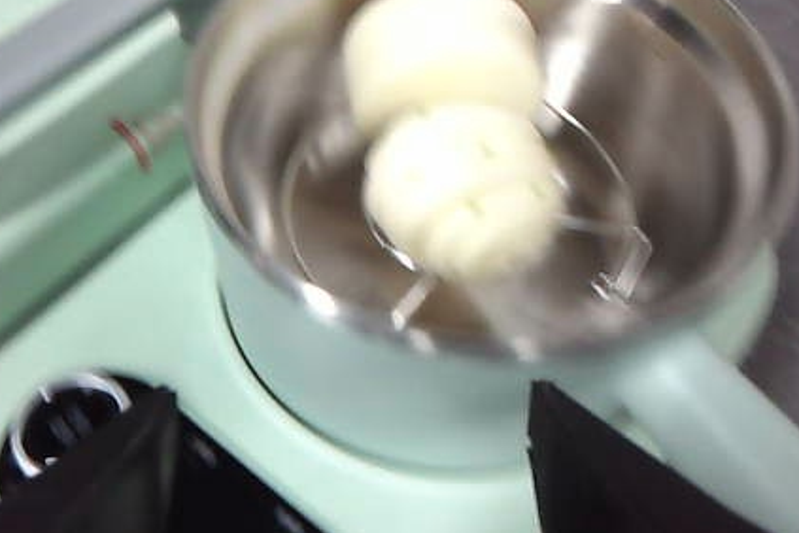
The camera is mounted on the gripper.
Judging by the image, which way, down or up, should the ridged bun at (467, 186) go to reach the smooth bun at (442, 46)? Up.
Direction to move the smooth bun at (442, 46) so it's aligned with the gripper (right/left, image frame)? Left.
In this view, are the fingertips located to the right of the ridged bun at (467, 186)? No.
